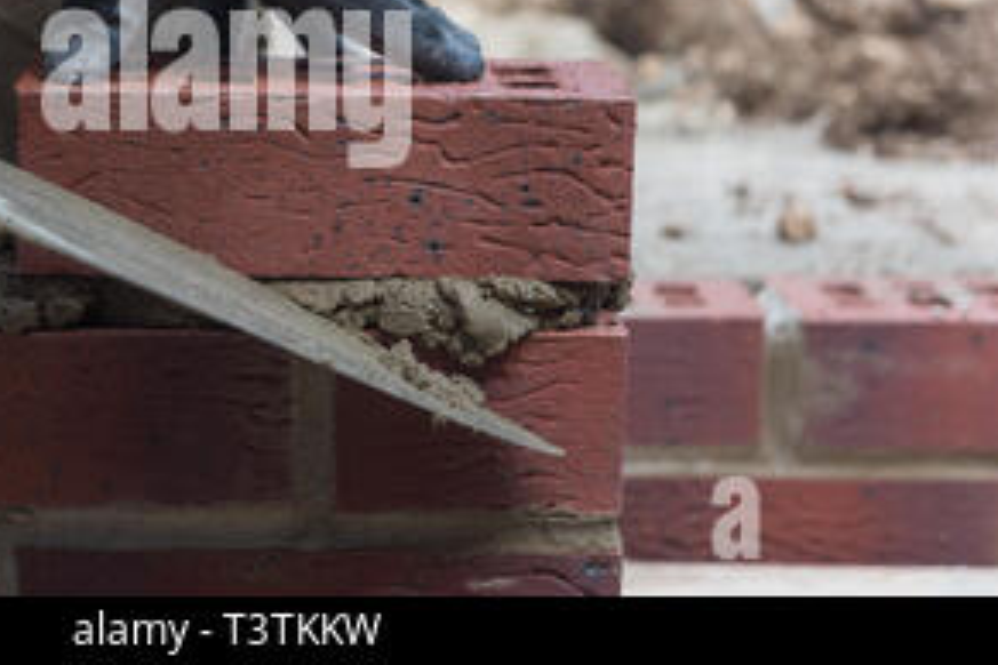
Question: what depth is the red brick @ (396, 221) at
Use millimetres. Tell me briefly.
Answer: It's about 1105 mm away.

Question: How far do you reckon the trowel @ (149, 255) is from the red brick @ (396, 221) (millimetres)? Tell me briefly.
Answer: I get 103 mm.

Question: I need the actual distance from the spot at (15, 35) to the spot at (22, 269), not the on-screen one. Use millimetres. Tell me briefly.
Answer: Looks like 95 mm.

